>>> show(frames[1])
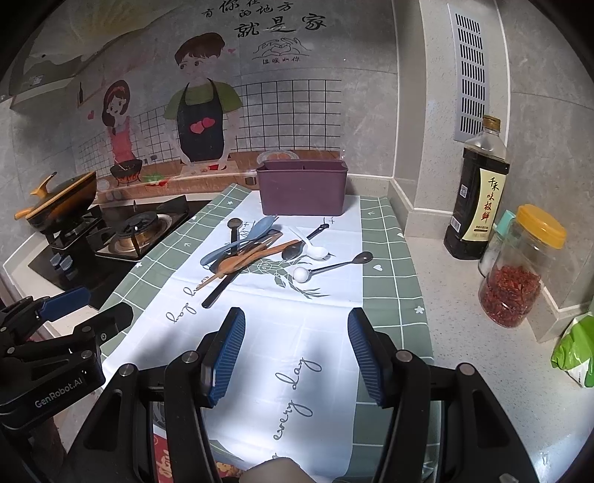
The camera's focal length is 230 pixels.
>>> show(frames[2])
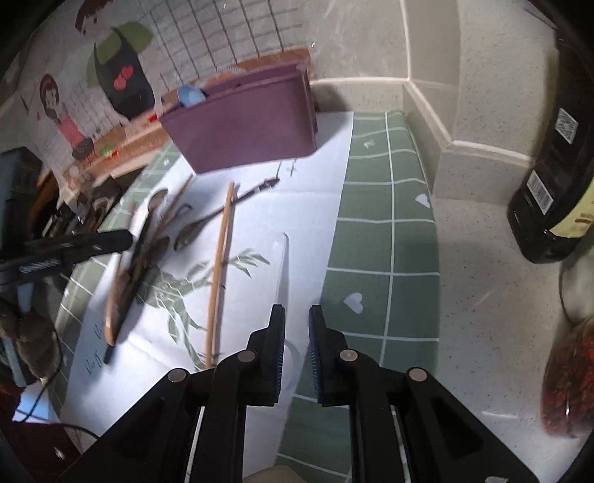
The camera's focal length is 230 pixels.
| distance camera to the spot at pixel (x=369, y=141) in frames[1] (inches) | 20.4 |
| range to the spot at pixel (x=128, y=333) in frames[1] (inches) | 9.5 |
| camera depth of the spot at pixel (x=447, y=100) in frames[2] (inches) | 5.3 |
